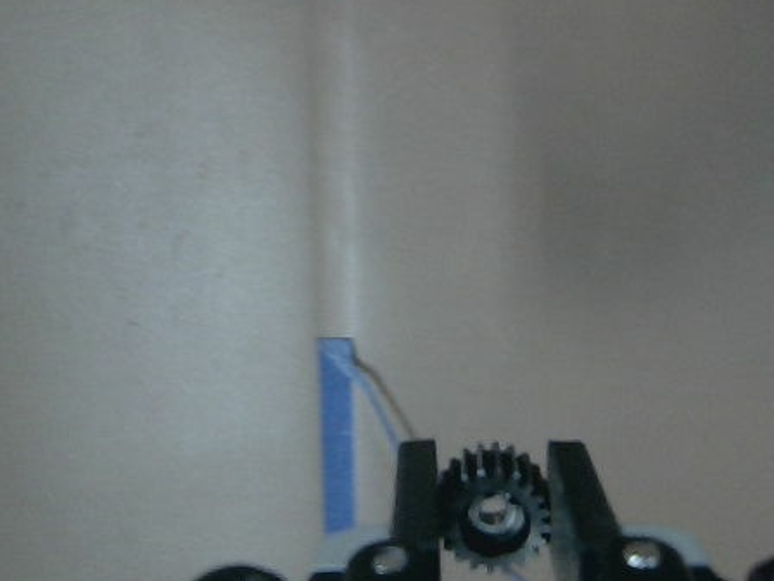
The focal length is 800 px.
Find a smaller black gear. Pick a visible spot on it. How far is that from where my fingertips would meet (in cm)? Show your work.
Where the fingertips would meet: pixel (491, 491), depth ≈ 16.0 cm
Smaller black gear: pixel (494, 514), depth ≈ 13.8 cm
Forward = object depth - fingertip depth = 13.8 - 16.0 = -2.2 cm
Right of the fingertips ≈ -0.1 cm
Down from the fingertips ≈ -0.4 cm
Total distance = sqrt(forward^2 + right^2 + down^2) = sqrt((-2.2)^2 + (-0.1)^2 + (-0.4)^2) = 2.2 cm
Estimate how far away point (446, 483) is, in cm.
14.0
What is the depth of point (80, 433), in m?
0.25
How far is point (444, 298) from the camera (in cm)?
24.0
